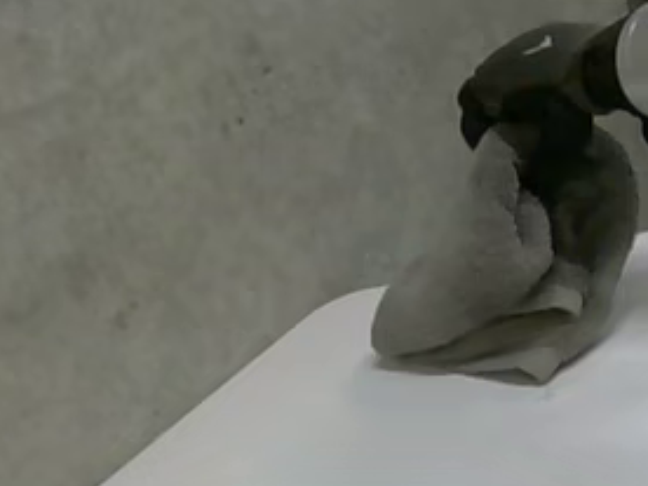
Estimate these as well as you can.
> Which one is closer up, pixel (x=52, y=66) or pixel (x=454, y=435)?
pixel (x=454, y=435)
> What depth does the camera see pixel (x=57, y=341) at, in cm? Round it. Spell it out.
seventy-six centimetres
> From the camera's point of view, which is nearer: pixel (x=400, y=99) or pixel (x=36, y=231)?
pixel (x=36, y=231)
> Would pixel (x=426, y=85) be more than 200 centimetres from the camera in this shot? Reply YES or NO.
NO
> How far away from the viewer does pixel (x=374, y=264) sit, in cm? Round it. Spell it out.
one hundred five centimetres
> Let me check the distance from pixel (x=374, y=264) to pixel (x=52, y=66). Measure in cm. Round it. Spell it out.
forty-three centimetres
